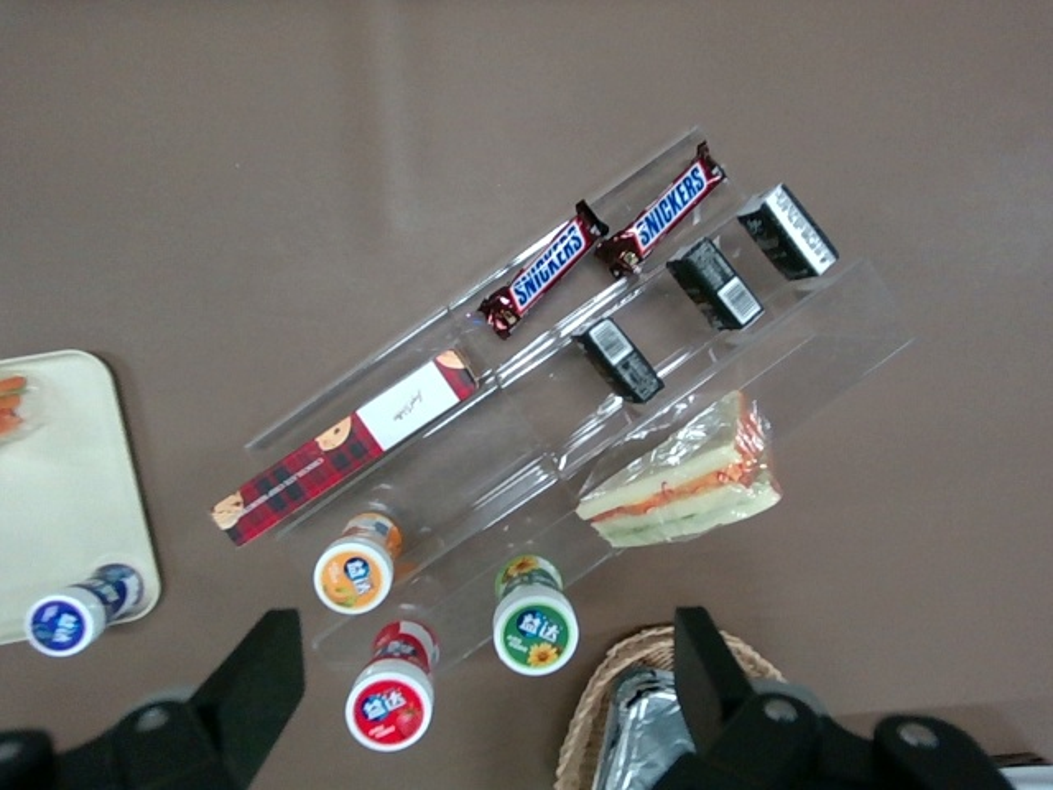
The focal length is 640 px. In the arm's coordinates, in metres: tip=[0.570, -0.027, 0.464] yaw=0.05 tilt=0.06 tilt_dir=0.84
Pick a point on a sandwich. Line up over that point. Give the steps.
Sandwich: at (708, 478)
Spot straight below the gripper: (505, 410)
Error right in the image ≈ 0.129 m
Error up in the image ≈ -0.020 m
Image right, in the arm's axes = (cos(yaw), sin(yaw)) = (cos(0.05), sin(0.05)) = (0.999, 0.050)
Image up, in the arm's axes = (-sin(yaw), cos(yaw)) = (-0.050, 0.999)
Move = error right × image right + error up × image up = 0.129 × (0.999, 0.050) + (-0.020) × (-0.050, 0.999) = (0.130, -0.014) m
New position = tip + move = (0.570, -0.027) + (0.130, -0.014) = (0.700, -0.041) m
Length of the move = √(0.130² + (-0.014)²) = 0.131 m
Lined up before moving (within 0.02 m)? 0.131 ≥ 0.02, so no
